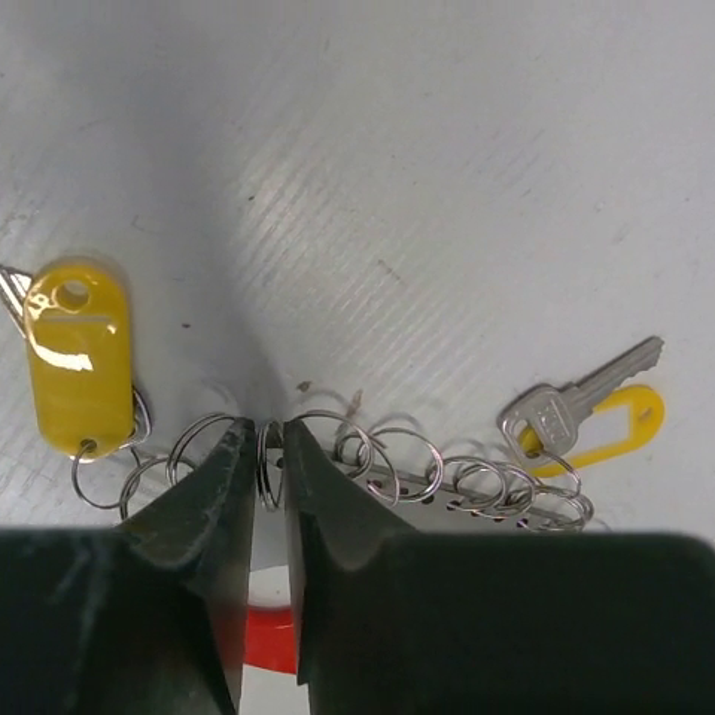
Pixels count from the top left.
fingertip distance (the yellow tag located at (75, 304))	6 cm
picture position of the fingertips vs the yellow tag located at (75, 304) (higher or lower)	lower
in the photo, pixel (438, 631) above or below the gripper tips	below
